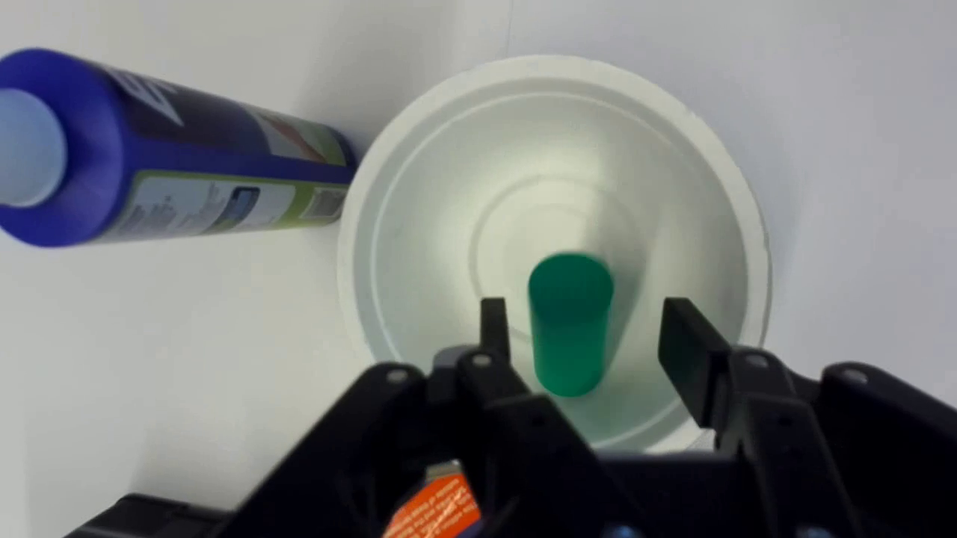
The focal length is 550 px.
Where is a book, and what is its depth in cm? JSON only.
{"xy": [438, 509], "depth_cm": 23.2}
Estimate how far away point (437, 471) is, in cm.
23.4
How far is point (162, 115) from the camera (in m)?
0.143
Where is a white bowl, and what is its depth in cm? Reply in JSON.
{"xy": [553, 69], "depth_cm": 18.8}
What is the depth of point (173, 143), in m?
0.144
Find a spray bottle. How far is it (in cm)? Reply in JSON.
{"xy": [225, 168], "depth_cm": 16.3}
